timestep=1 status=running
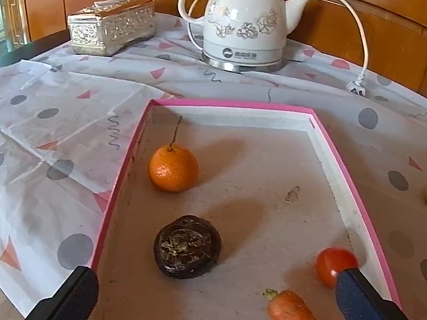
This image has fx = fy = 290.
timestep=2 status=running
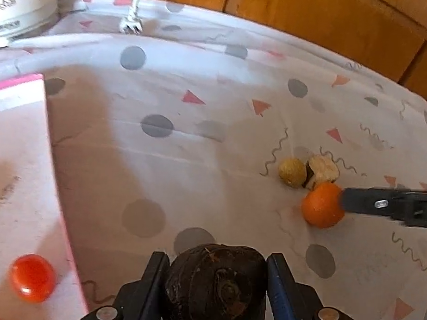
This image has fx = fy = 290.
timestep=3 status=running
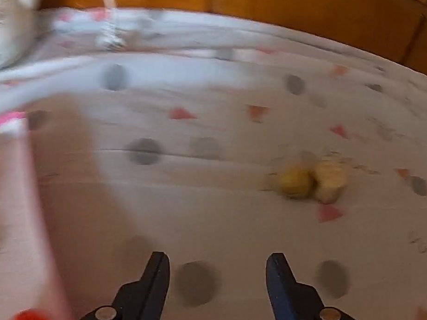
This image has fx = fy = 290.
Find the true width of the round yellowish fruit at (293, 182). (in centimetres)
3.2 centimetres
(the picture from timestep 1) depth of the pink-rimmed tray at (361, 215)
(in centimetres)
20.0 centimetres
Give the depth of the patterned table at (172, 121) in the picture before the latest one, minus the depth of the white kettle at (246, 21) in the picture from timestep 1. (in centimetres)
-12.9 centimetres
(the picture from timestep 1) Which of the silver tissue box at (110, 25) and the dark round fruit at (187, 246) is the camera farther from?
the silver tissue box
